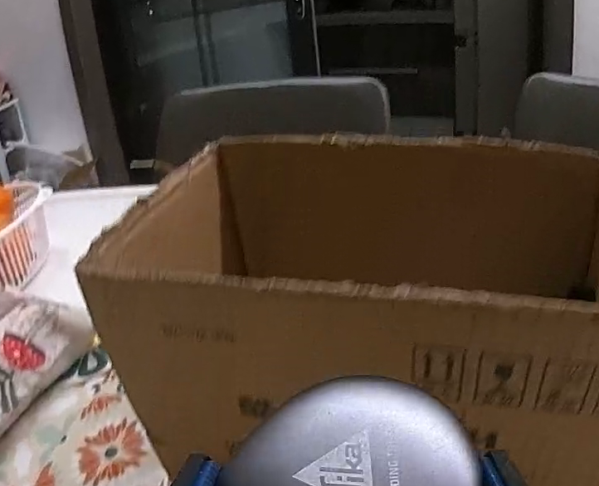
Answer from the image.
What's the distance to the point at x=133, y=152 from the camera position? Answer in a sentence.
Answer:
The depth is 1846 millimetres.
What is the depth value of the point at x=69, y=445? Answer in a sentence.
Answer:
The camera is 304 millimetres from the point at x=69, y=445.
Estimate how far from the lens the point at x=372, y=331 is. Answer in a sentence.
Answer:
It's 155 millimetres away.
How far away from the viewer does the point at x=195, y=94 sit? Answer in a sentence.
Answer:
Its depth is about 761 millimetres.
